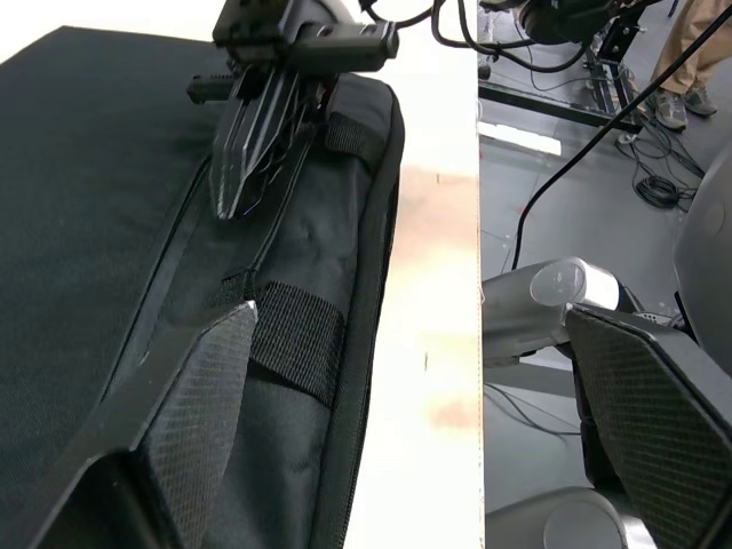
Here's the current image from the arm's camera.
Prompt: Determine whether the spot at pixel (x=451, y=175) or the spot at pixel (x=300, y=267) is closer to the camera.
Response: The spot at pixel (x=300, y=267)

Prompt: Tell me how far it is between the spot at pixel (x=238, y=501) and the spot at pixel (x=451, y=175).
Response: Around 24.0 centimetres

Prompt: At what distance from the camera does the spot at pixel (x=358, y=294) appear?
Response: Around 20.7 centimetres

